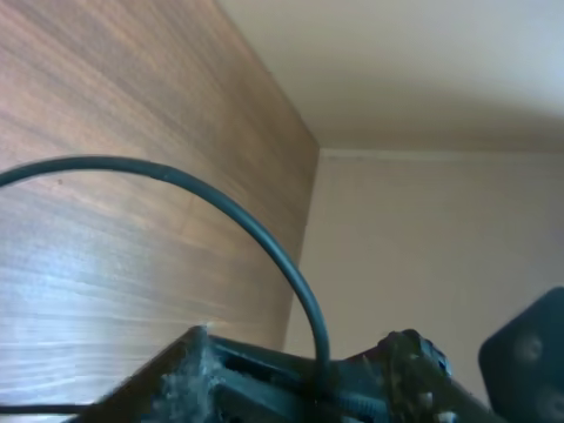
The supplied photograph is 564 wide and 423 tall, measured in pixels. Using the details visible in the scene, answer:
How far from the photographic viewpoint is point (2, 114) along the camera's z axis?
0.364m

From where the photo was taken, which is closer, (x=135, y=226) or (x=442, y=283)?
(x=135, y=226)

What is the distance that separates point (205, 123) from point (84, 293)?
1.020 feet

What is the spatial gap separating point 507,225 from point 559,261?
0.127 meters

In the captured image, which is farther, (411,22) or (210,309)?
(210,309)

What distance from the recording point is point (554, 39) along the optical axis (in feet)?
1.844

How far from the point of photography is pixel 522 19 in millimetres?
539

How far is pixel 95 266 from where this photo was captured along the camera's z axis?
1.524ft

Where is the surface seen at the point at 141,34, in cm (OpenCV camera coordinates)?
(-18.0, -22.8, 49.8)

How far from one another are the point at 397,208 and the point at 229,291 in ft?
1.542

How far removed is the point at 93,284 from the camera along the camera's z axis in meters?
0.463

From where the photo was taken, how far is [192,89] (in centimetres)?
59.2

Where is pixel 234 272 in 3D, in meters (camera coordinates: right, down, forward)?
(-0.090, 0.116, 0.735)

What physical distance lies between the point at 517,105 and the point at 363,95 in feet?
0.998

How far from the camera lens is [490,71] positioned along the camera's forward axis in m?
0.655

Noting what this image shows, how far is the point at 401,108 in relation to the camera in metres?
0.817

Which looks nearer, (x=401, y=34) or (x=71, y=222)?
(x=71, y=222)
